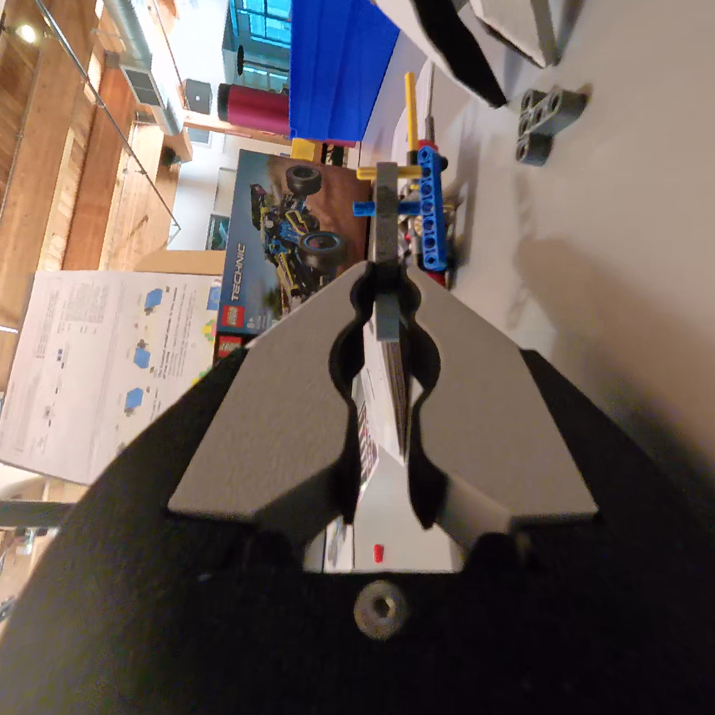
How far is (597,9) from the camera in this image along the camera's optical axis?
10.5 cm

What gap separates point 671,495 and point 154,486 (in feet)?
0.264

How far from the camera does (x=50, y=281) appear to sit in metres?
0.678

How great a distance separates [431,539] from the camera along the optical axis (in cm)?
20.4

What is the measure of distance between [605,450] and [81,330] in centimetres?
70.8

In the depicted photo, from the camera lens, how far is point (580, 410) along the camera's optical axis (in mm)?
80

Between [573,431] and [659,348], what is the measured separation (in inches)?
1.10

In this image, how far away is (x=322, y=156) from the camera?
205.7 centimetres

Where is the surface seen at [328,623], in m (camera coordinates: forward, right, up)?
(0.053, -0.003, -0.029)

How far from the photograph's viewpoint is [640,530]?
2.47 inches

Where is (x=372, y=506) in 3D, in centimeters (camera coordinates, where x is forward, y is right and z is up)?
(32.5, 1.3, -10.4)

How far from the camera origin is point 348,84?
0.468m

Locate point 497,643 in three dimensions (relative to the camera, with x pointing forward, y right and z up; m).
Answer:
(0.050, 0.016, -0.031)

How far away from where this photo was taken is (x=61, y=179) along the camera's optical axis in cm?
424.6

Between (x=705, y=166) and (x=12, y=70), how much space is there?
18.114 ft

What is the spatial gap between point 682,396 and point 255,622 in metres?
0.081

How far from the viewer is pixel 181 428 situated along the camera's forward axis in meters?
0.081

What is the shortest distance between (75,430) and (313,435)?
65.6 cm
